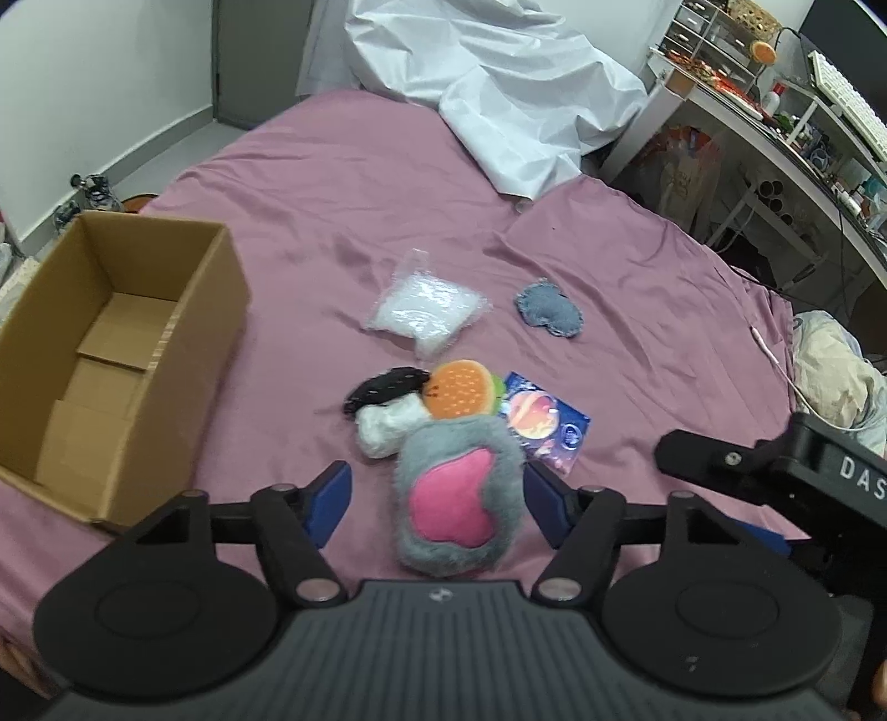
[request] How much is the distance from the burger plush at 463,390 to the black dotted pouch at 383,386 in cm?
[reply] About 5.1 cm.
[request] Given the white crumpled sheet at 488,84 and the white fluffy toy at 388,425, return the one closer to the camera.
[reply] The white fluffy toy.
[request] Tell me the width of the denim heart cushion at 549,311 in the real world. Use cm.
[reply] About 5.9 cm.
